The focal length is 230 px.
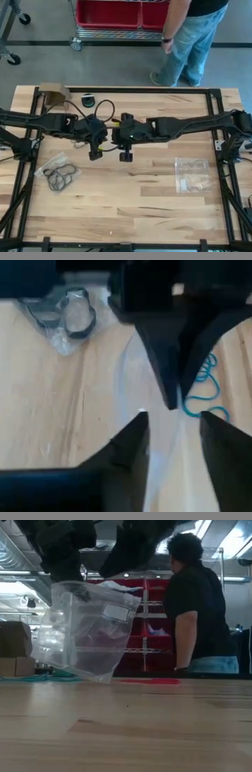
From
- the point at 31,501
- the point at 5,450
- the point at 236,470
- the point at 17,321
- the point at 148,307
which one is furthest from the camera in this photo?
the point at 17,321

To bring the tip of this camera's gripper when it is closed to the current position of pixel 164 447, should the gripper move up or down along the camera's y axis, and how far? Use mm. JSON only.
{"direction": "down", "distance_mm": 62}

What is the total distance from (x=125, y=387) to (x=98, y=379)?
0.125 ft

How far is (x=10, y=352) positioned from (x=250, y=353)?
1.225 ft

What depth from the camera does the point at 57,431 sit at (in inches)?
11.26

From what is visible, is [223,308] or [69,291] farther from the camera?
[69,291]

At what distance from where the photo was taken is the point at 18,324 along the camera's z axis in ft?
1.125

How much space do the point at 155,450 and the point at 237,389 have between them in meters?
0.165

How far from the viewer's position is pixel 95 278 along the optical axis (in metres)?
0.099

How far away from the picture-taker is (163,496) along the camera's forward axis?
264 mm

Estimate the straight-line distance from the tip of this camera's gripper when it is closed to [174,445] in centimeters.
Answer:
19.7

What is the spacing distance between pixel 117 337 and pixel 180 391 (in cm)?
22.9

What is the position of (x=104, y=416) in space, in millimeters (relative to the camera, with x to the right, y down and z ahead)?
(-27, 40, 299)

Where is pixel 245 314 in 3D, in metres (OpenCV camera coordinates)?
(0.061, -0.037, 0.109)

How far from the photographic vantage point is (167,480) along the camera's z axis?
0.892 feet

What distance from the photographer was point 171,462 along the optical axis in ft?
0.924

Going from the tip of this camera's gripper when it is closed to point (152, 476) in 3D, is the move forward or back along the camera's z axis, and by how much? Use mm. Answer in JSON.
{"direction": "forward", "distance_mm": 166}

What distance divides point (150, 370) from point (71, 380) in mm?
110

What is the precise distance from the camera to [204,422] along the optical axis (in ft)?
0.299

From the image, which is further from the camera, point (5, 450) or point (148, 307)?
point (5, 450)

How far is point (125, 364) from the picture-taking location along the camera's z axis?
1.096 ft

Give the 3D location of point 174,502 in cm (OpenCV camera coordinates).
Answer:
(5.8, 13.8, 26.2)

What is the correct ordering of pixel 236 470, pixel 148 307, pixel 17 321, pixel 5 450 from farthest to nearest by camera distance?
pixel 17 321 > pixel 5 450 > pixel 148 307 > pixel 236 470

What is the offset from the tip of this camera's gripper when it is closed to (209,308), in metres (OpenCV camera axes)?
(0.017, -0.057, 0.003)

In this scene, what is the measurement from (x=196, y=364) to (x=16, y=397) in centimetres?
24.4

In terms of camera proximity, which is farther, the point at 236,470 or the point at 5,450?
the point at 5,450

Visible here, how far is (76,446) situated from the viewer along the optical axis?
28.0cm
